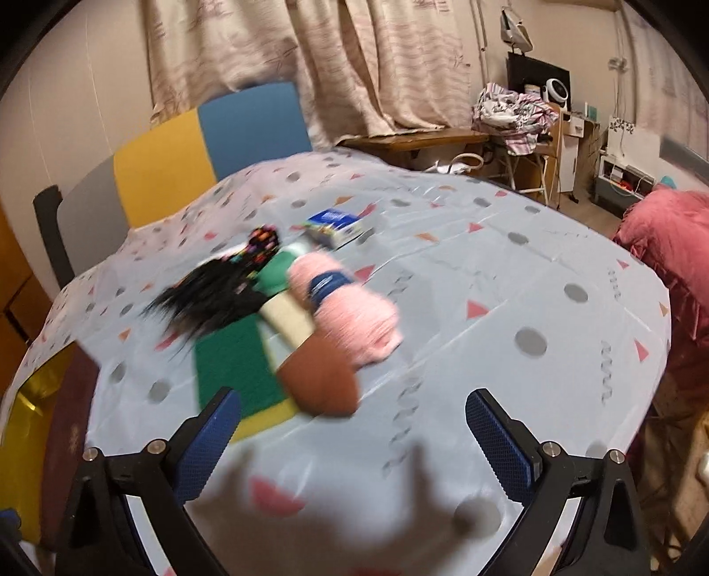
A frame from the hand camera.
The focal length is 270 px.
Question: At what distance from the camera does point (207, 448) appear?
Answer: about 8 cm

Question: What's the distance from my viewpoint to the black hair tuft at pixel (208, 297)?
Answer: about 26 cm

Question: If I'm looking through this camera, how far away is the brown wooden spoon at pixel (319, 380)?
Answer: about 17 cm

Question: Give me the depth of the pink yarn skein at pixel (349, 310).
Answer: about 21 cm

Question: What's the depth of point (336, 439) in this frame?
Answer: about 17 cm

